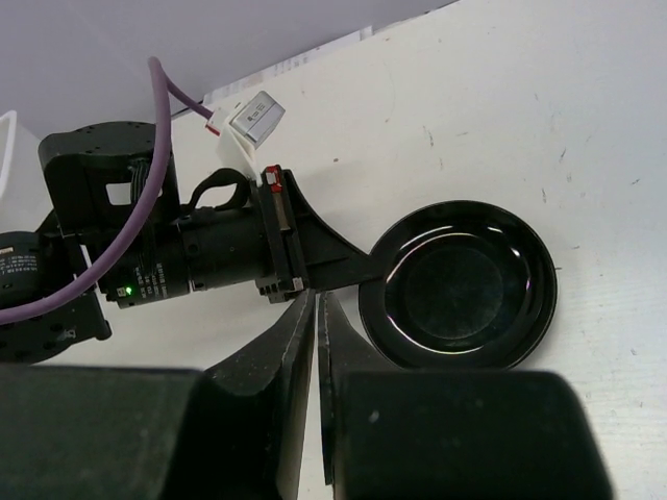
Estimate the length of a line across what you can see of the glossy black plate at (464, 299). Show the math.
True size ≈ 14.9 cm
Opposite edges: (363, 284), (556, 284)
Size in pixels = 556 - 363 = 193 px
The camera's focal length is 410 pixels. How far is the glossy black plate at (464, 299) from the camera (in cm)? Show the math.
Distance from the camera = focal length · true size / size in pixels = 410 · 14.9 / 193 = 31.7 cm
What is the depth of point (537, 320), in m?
0.283
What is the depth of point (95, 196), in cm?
22.9
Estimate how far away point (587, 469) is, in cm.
3.0
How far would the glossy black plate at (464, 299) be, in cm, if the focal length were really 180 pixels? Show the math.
Distance from the camera = focal length · true size / size in pixels = 180 · 14.9 / 193 = 13.9 cm
